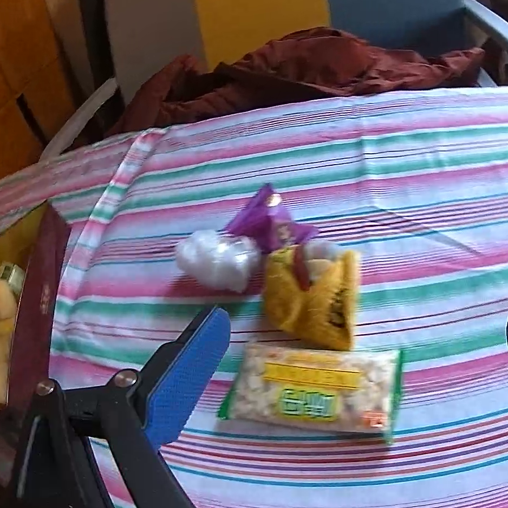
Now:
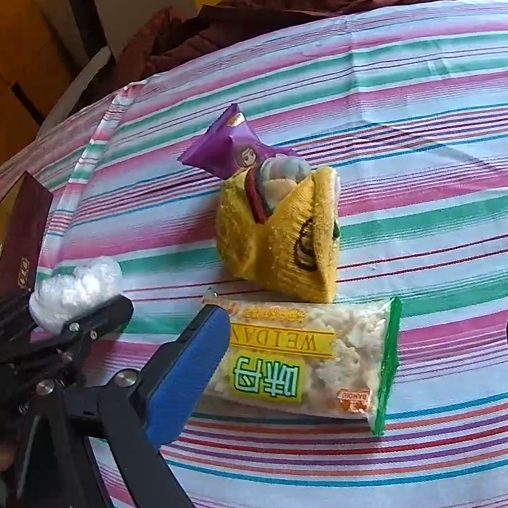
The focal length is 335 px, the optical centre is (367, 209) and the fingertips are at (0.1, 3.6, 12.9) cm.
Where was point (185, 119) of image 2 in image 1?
[211, 182]
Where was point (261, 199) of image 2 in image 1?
[306, 273]
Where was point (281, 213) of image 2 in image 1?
[320, 284]
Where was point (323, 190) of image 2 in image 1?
[350, 269]
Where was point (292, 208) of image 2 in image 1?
[329, 282]
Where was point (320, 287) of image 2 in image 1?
[346, 339]
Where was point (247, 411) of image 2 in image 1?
[287, 431]
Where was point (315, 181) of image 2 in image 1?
[345, 261]
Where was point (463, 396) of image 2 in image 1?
[451, 417]
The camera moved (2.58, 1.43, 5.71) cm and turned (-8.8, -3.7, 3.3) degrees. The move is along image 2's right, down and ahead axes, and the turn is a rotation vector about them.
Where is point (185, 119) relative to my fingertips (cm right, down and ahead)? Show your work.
In image 1: (211, 182)
Lens distortion: too large to triangulate
Estimated depth ≈ 28.1 cm
Right of the camera ≈ -17.6 cm
Down from the camera ≈ -8.7 cm
From the fingertips = (right, down, depth) - fingertips = (-17.6, -8.7, 28.1) - (0.1, 3.6, 12.9) = (-17.7, -12.3, 15.2) cm
Is that point where the fingertips would close? no
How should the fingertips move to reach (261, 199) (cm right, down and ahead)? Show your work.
In image 1: (306, 273)
Lens distortion: small
Corrected for the turn = (306, 273) rotated by (8.8, 3.7, -3.3) degrees = (331, 223)
Parallax in x = 331 - 261 = 70 px
Pixels from centre = 331 - 367 = -36 px
Depth = (focal length · move right - pixels from centre · move ahead) / parallax = (335 · 2.58 - (-36) · 5.71) / 70 = (864.3 - (-205.56)) / 70 = 1069.86 / 70 = 15.3 cm
Right of the camera ≈ -5.0 cm
Down from the camera ≈ -0.5 cm
From the fingertips = (right, down, depth) - fingertips = (-5.0, -0.5, 15.3) - (0.1, 3.6, 12.9) = (-5.1, -4.1, 2.4) cm
Is that point where the fingertips would close? no
